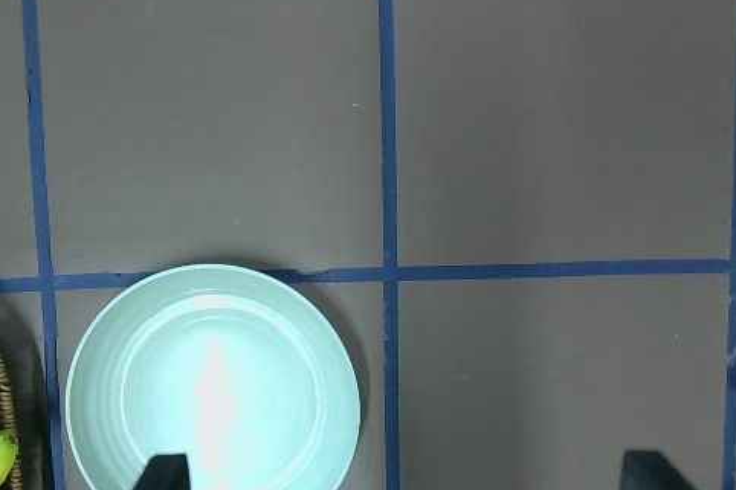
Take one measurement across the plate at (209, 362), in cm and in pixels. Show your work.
Actual size ≈ 19.9 cm
Edge pixels: (79, 344), (349, 466)
Size in the image = sqrt((349 - 79)^2 + (466 - 344)^2) = 296 px
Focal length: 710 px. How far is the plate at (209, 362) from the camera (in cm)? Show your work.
Distance from the camera = focal length * actual size / size in the image = 710 * 19.9 / 296 = 47.7 cm
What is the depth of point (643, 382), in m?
0.50
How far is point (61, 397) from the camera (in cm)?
50.5
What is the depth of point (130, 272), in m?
0.50
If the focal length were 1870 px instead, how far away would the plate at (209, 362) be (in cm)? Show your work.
Distance from the camera = focal length * actual size / size in the image = 1870 * 19.9 / 296 = 125.7 cm
